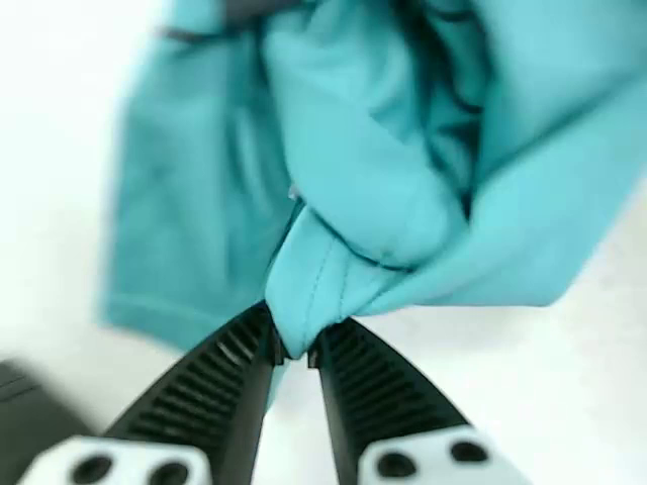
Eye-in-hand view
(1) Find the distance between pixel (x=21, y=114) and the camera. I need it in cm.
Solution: 19.7 cm
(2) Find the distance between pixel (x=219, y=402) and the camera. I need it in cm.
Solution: 9.0 cm
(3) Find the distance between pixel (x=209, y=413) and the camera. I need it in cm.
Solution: 8.7 cm
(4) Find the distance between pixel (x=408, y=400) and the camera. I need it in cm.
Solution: 9.1 cm
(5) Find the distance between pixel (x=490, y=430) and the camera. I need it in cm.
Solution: 20.3 cm
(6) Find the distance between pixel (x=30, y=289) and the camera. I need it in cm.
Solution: 22.5 cm
